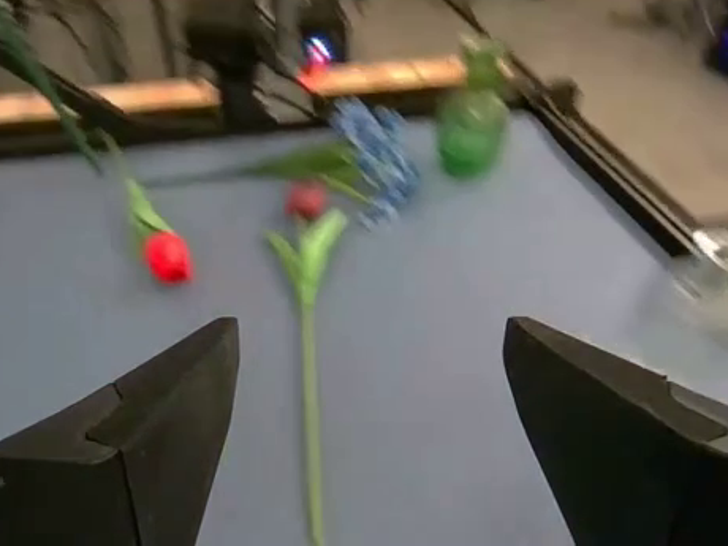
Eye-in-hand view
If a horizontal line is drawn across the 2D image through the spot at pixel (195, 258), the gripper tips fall below it.
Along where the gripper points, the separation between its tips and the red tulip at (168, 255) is 12 inches.
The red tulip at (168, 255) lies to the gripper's left.
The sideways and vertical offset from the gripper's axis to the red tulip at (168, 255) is 6 inches to the left and 4 inches down.
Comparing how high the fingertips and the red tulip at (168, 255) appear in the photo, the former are lower.
